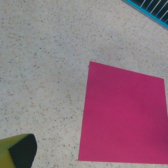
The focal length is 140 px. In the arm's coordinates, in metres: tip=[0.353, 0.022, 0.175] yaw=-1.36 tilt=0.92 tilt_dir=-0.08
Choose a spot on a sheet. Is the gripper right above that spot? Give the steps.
Sheet: pixel (125, 115)
Where the gripper would land: (70, 144)
Error right in the picture ≈ 0.103 m
Error up in the picture ≈ 0.058 m
Picture right, in the arm's axes = (cos(yaw), sin(yaw)) = (cos(-1.36), sin(-1.36)) = (0.209, -0.978)
Picture up, in the arm's axes = (-sin(yaw), cos(yaw)) = (0.978, 0.209)
Move = error right × picture right + error up × picture up = 0.103 × (0.209, -0.978) + 0.058 × (0.978, 0.209) = (0.078, -0.089) m
Goal = tip + move = (0.353, 0.022) + (0.078, -0.089) = (0.431, -0.067) m
Distance to move = √(0.078² + (-0.089)²) = 0.118 m
Lined up (within 0.02 m)? 0.118 ≥ 0.02, so no
